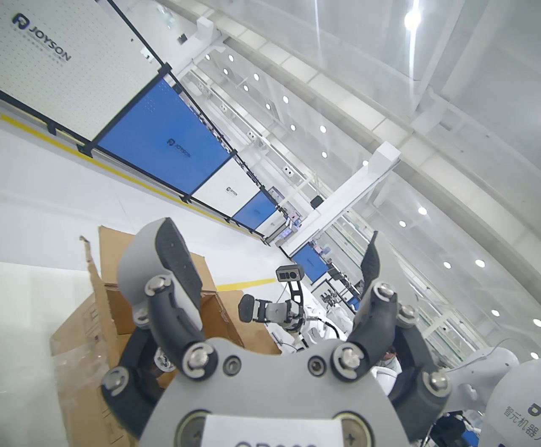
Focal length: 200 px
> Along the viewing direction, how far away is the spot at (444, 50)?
17.8 feet
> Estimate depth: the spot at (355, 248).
31.7 feet
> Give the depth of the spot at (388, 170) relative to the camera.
25.7 feet
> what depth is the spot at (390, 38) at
20.4 feet
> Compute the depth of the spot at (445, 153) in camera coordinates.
22.7 feet
